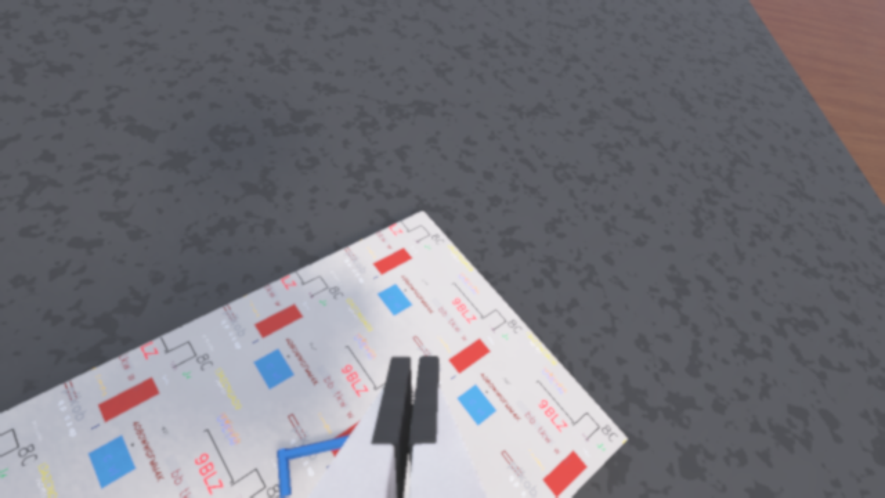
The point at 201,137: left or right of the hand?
Left.

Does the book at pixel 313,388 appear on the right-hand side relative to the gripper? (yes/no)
No.

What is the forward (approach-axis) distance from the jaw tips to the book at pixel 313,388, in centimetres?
4.9 centimetres.

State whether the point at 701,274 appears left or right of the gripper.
Right.

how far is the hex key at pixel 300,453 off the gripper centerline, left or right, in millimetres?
Left by 44 millimetres.

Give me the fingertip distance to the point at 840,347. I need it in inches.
10.5 inches.

